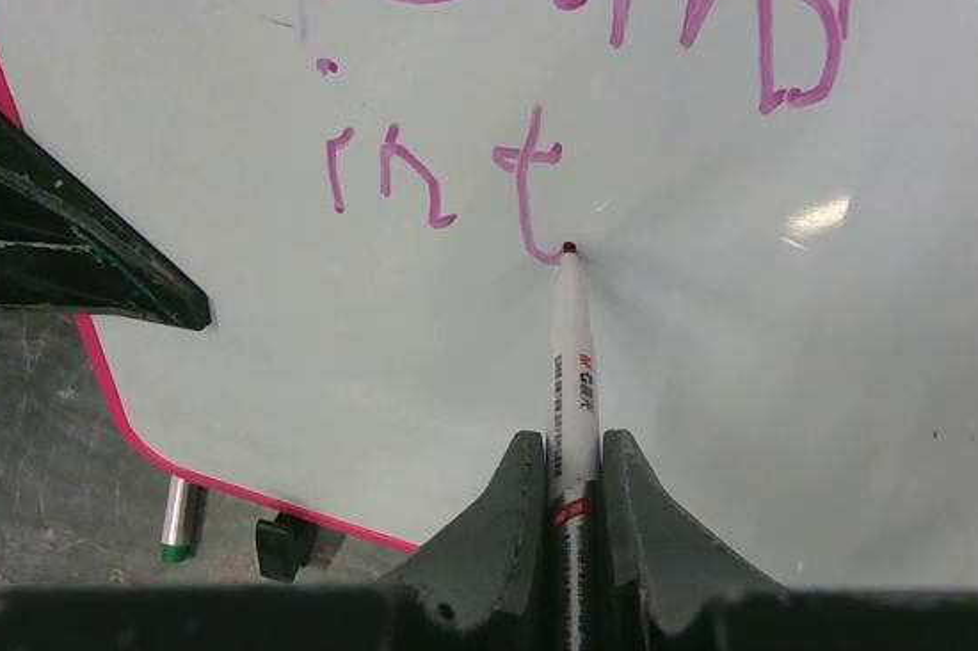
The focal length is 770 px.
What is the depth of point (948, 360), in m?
0.184
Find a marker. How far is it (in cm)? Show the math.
Position in the image: (184, 493)
Edges: (175, 561), (188, 482)
Span in the image = √((188 - 175)² + (561 - 482)²) = 80 px
True span ≈ 3.2 cm
Depth = focal length · true span / span in the image = 770 · 3.2 / 80 = 30.8 cm
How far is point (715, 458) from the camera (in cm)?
22.3
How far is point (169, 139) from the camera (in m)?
0.199
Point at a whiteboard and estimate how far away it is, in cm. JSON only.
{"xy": [927, 164], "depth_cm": 15.7}
